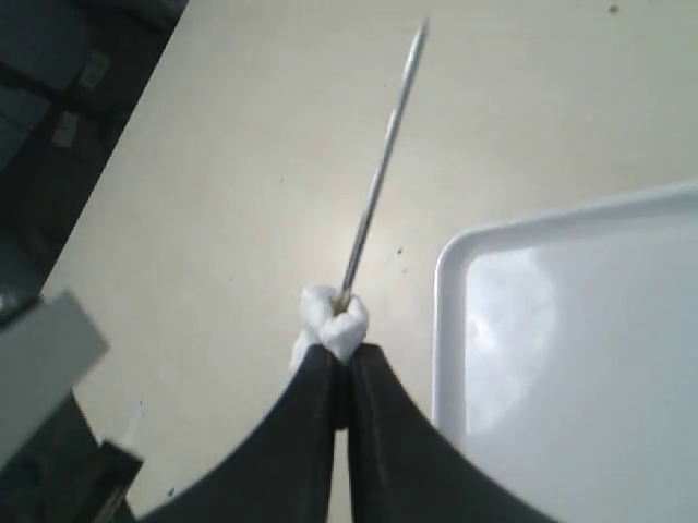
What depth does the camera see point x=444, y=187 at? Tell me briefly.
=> About 39.6 cm from the camera.
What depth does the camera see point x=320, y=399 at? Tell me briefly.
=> About 9.0 cm from the camera.
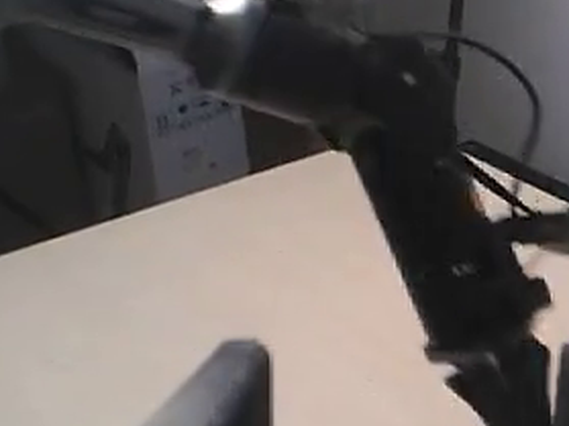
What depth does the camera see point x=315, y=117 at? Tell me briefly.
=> About 53.1 cm from the camera.
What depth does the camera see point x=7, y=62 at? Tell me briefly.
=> About 227.8 cm from the camera.
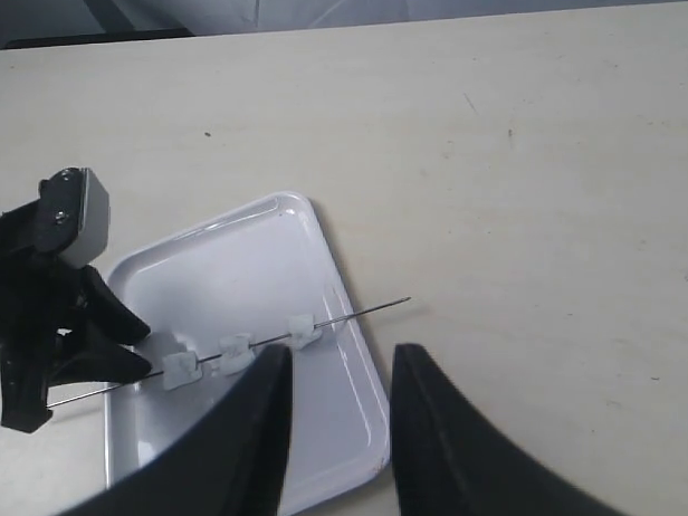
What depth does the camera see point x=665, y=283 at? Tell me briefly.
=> About 37.1 cm from the camera.
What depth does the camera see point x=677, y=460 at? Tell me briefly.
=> About 31.3 cm from the camera.
